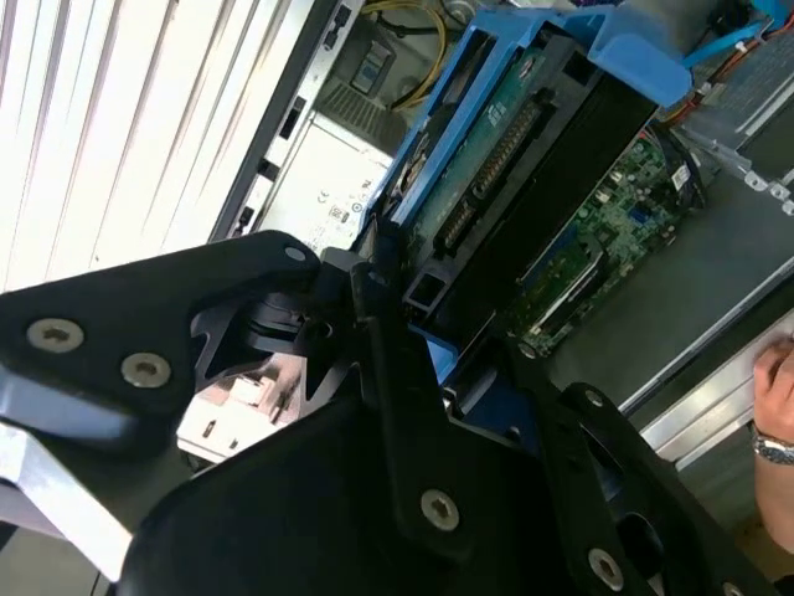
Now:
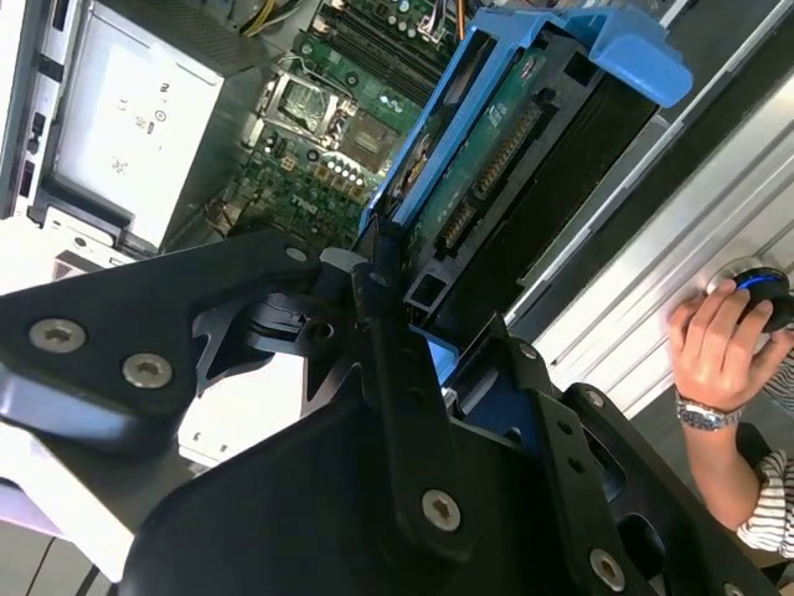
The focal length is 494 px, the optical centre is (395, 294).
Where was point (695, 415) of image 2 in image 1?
[775, 451]
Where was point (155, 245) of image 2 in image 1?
hidden
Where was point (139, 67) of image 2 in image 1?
[345, 167]
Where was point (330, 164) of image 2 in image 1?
hidden
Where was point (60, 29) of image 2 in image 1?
[285, 138]
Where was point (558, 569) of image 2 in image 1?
on the gripper
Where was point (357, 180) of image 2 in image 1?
hidden
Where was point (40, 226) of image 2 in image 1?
hidden
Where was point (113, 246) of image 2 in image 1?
hidden
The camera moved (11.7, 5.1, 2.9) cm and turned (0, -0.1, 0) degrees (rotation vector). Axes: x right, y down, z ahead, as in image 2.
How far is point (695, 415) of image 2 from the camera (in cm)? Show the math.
Match in image 1: (775, 451)
Lens distortion: small
Corrected for the turn = (775, 451) rotated by (0, 0.1, 0) degrees = (776, 451)
Parallax in x = 776 - 695 = 81 px
Pixels from centre = 776 - 395 = 381 px
Depth = (focal length × move right - pixels from centre × move ahead) / parallax = (494 × 11.7 - 381 × 2.9) / 81 = (5779.8 - 1104.9) / 81 = 4674.9 / 81 = 57.7 cm
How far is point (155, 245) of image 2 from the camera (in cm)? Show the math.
Match in image 1: hidden, so can't triangulate
Depth ≈ 34.2 cm
